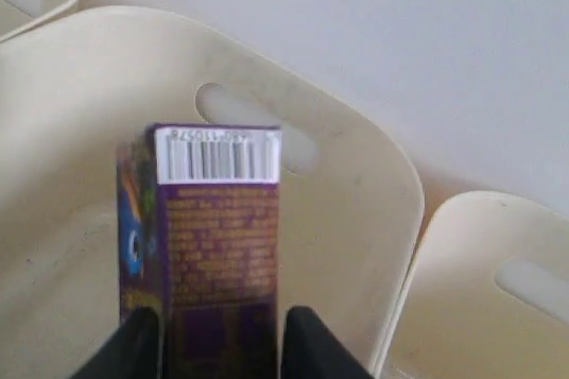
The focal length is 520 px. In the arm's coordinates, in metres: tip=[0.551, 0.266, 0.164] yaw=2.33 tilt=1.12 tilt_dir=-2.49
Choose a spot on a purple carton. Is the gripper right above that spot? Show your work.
Purple carton: pixel (218, 247)
Where the gripper would land: (225, 343)
Offset right in the picture ≈ -0.008 m
Offset up in the picture ≈ 0.008 m
Picture right, in the arm's axes = (cos(yaw), sin(yaw)) = (cos(2.33), sin(2.33)) = (-0.688, 0.725)
Picture up, in the arm's axes = (-sin(yaw), cos(yaw)) = (-0.725, -0.688)
Move = offset right × picture right + offset up × picture up = -0.008 × (-0.688, 0.725) + 0.008 × (-0.725, -0.688) = (0.000, -0.011) m
New position = tip + move = (0.551, 0.266) + (0.000, -0.011) = (0.551, 0.255) m
Length of the move = √(0.000² + (-0.011)²) = 0.011 m
Lined up (within 0.02 m)? 0.011 < 0.02, so yes
